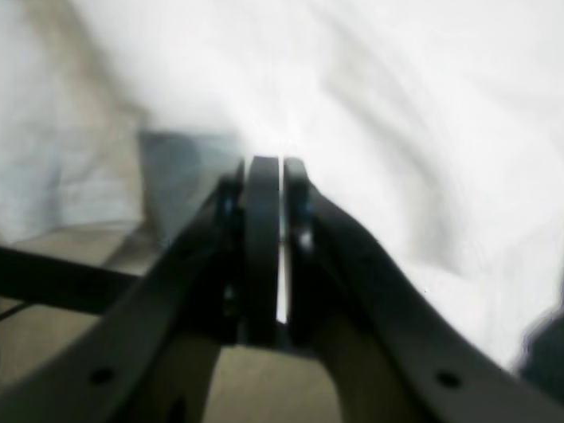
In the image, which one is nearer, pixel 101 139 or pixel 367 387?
pixel 367 387

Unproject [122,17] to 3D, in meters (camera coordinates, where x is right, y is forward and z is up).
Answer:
(-0.049, 0.135, 0.060)

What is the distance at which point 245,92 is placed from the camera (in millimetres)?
152

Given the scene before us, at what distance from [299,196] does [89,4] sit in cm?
9.4

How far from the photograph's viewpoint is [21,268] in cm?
18.2

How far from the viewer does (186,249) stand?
85 mm

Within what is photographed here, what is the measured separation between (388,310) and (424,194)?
0.111 metres

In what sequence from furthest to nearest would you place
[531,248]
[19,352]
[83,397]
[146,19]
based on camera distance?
[19,352], [531,248], [146,19], [83,397]

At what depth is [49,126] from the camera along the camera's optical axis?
5.87 inches

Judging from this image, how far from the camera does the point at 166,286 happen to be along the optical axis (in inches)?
2.96

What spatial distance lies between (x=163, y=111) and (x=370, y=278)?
10.0 centimetres

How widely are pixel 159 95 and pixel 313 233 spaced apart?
82 mm

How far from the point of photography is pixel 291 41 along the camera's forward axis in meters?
0.151

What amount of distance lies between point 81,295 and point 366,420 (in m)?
0.155

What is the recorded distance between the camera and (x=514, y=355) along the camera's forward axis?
22.6 centimetres

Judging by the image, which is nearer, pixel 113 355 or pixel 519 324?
pixel 113 355

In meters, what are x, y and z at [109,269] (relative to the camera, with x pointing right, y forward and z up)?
(-0.074, 0.186, -0.025)

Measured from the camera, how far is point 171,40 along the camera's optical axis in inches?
5.52

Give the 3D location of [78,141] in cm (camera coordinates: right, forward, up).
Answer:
(-7.2, 15.4, 2.5)

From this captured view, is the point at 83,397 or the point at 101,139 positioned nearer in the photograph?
the point at 83,397

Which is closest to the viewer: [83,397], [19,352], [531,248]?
[83,397]

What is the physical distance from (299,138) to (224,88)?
0.107ft

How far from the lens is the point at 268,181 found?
0.097 m
